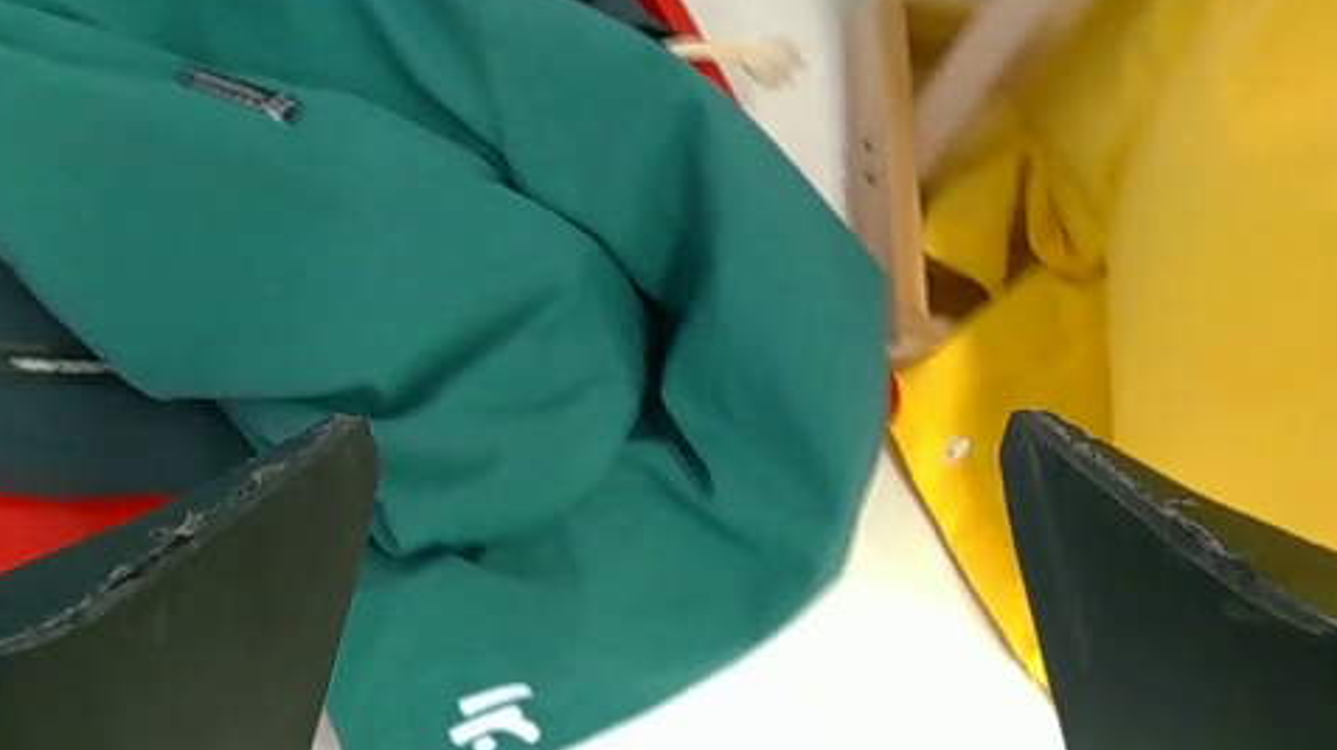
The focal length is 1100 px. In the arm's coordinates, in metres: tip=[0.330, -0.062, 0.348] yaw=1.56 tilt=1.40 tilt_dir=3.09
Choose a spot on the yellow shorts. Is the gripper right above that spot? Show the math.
Yellow shorts: at (1307, 192)
Going straight down, the gripper lands at: (480, 725)
Gap right in the image: about 0.224 m
Gap up in the image: about 0.133 m
Image right, in the arm's axes = (cos(yaw), sin(yaw)) = (cos(1.56), sin(1.56)) = (0.011, 1.000)
Image up, in the arm's axes = (-sin(yaw), cos(yaw)) = (-1.000, 0.011)
Move = gap right * image right + gap up * image up = 0.224 * (0.011, 1.000) + 0.133 * (-1.000, 0.011) = (-0.131, 0.225) m
Goal = tip + move = (0.330, -0.062) + (-0.131, 0.225) = (0.199, 0.163) m
Distance to move = sqrt((-0.131)^2 + 0.225^2) = 0.260 m
Lined up (within 0.02 m)? 0.260 >= 0.02, so no
